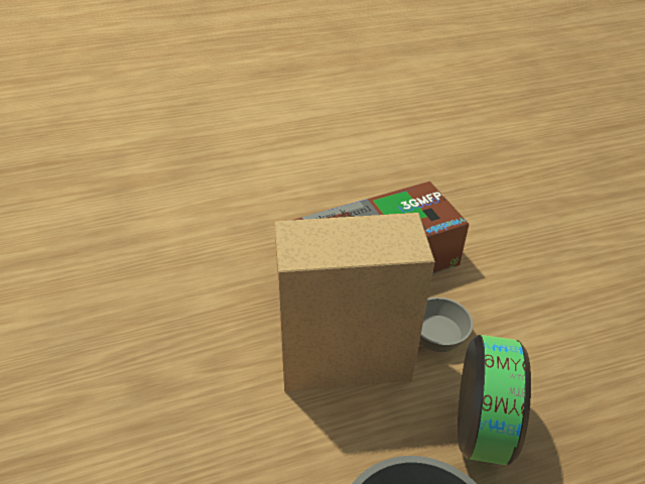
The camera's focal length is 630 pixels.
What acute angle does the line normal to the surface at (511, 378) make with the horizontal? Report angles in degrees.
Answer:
75
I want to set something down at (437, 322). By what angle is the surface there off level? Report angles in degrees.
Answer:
0
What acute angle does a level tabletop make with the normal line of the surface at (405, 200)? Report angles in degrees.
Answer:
90
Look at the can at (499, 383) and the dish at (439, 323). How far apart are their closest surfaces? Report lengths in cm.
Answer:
2.7
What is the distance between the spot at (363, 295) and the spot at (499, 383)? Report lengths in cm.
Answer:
10.3
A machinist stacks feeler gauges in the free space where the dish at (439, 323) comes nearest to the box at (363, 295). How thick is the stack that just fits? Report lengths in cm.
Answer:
0.7
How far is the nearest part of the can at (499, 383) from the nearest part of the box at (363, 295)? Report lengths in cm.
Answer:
3.6
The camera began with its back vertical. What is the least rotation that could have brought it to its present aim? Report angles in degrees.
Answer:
43
